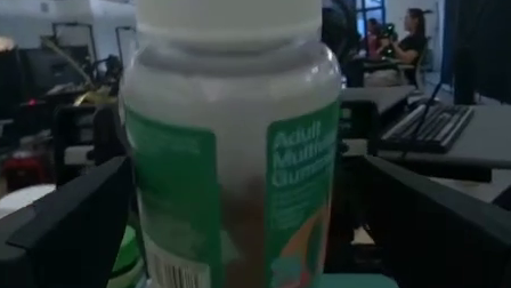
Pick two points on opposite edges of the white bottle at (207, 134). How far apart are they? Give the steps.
Actual size ~ 5.6 cm
Edge pixels: (128, 134), (335, 134)
Apparent size = 335 - 128 = 207 px
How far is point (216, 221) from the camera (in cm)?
9.6
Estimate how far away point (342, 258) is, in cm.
58.4
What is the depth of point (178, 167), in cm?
9.4
